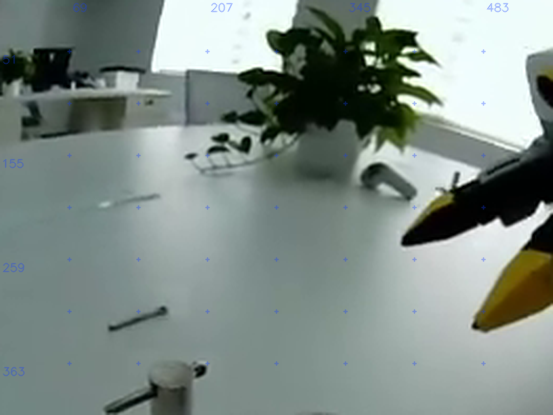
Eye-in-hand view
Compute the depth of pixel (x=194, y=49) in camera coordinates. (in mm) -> 4011
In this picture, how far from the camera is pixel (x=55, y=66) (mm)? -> 3408
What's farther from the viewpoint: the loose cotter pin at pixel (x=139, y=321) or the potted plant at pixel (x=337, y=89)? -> potted plant
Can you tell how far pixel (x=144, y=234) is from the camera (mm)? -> 497
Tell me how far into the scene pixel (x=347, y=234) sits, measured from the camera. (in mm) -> 601
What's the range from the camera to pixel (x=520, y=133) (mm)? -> 2239
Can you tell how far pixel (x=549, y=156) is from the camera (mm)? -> 245
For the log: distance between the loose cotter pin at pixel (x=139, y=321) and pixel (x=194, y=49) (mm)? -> 4077
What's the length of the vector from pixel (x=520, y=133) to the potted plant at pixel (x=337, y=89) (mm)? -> 1818
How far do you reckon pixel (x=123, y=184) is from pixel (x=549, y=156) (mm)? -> 605
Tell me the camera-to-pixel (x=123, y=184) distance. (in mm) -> 687
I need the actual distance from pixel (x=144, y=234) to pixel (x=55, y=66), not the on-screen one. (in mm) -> 3659
